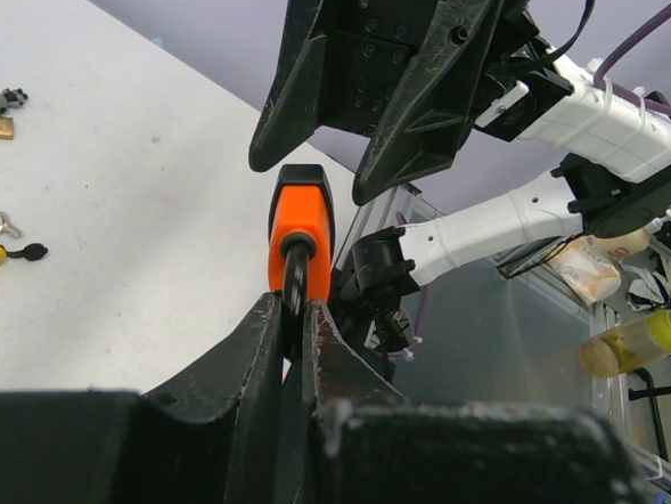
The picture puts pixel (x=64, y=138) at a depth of 629 mm.
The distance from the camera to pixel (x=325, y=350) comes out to 99 mm.
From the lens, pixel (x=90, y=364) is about 508 mm away.
